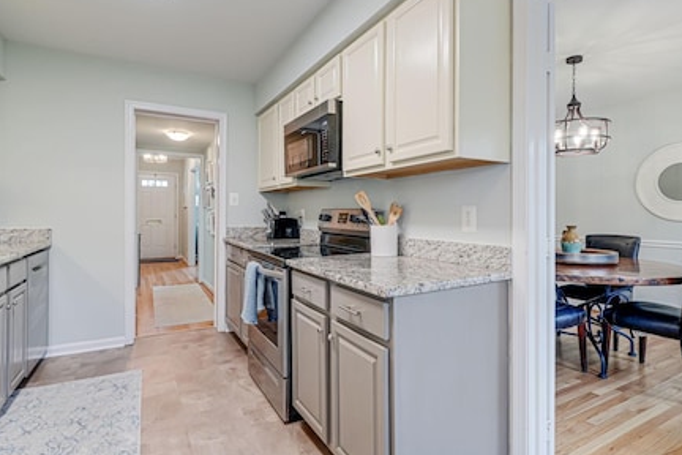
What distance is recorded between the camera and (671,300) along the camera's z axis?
399cm

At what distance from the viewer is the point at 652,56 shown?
9.82 ft

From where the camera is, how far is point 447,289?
141 centimetres

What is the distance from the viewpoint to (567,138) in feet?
10.4

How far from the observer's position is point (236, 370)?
282 cm

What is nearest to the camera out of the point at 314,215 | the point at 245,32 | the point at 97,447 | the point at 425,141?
the point at 425,141

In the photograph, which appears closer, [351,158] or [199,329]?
[351,158]

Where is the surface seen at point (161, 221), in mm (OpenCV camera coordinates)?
(-4175, -154, 9064)

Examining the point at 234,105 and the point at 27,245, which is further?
the point at 234,105

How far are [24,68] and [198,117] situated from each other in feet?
4.25

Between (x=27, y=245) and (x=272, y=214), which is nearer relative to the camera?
(x=27, y=245)

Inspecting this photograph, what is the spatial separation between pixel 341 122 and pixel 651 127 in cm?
387

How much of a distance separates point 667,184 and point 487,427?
397cm

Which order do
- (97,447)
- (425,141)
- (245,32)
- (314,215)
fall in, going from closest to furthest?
1. (425,141)
2. (97,447)
3. (245,32)
4. (314,215)

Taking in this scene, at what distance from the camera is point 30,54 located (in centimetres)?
303

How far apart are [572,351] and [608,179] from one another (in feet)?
8.08

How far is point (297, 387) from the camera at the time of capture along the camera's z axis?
2.00m

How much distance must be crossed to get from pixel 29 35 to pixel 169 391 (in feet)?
9.12

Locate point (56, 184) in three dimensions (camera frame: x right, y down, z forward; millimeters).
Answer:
(-2298, -360, 3147)

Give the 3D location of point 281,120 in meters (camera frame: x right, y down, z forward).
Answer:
(-0.50, -0.92, 3.26)

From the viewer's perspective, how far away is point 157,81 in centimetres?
343

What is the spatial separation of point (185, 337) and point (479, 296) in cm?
296

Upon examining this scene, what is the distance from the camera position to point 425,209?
82.3 inches
